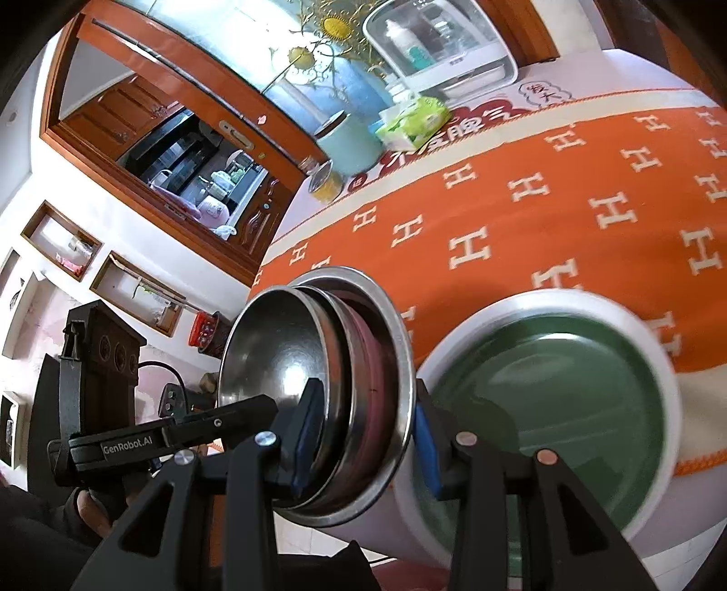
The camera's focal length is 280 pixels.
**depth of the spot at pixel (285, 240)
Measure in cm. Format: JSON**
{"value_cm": 64.3}

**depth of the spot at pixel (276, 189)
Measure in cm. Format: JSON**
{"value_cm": 172.6}

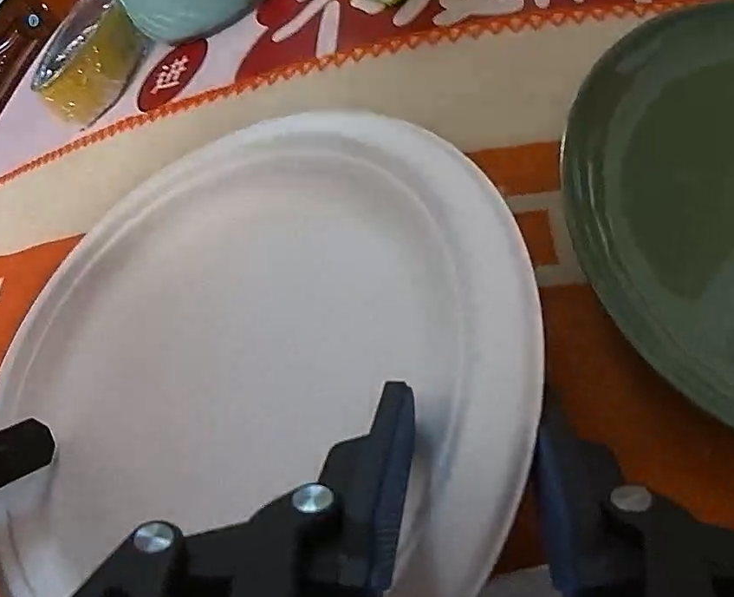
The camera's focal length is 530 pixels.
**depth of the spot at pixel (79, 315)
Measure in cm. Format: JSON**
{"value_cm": 20.9}

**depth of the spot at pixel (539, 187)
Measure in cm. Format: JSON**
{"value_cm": 16.7}

